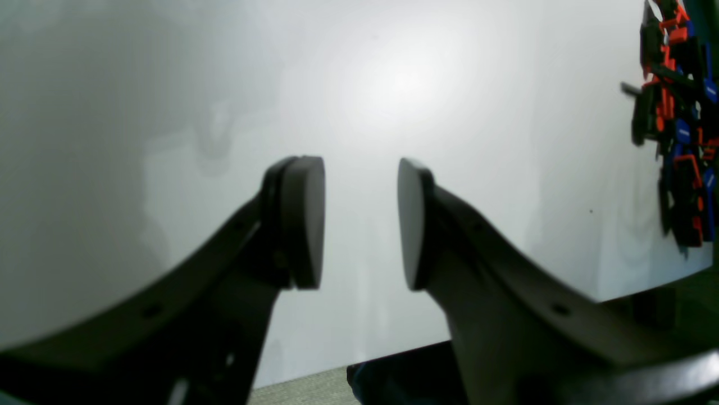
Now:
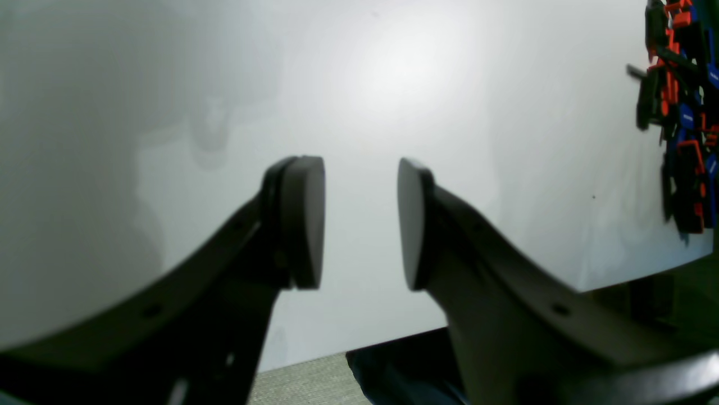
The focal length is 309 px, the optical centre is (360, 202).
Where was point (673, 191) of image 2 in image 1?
[670, 205]
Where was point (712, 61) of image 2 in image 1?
[709, 76]
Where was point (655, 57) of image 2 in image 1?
[650, 74]
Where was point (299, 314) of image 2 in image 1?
[297, 324]
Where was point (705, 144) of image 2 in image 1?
[703, 158]
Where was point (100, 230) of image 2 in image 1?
[100, 235]
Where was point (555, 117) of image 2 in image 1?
[552, 130]
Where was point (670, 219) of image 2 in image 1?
[669, 233]
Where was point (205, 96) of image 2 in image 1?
[209, 104]
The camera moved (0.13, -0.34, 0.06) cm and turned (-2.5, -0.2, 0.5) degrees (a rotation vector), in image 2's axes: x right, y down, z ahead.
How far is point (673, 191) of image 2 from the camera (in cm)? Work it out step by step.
Same point in image 1: (670, 205)
Lens distortion: small
With the camera's turn undone = (670, 205) rotated by (2.5, 0.2, -0.5) degrees = (672, 189)
Shift in y = 189 - 191 = -2 px, too small to triangulate
Depth ≈ 49.7 cm
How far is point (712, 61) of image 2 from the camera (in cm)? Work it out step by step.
Same point in image 1: (709, 76)
Lens distortion: too large to triangulate
Depth ≈ 45.9 cm
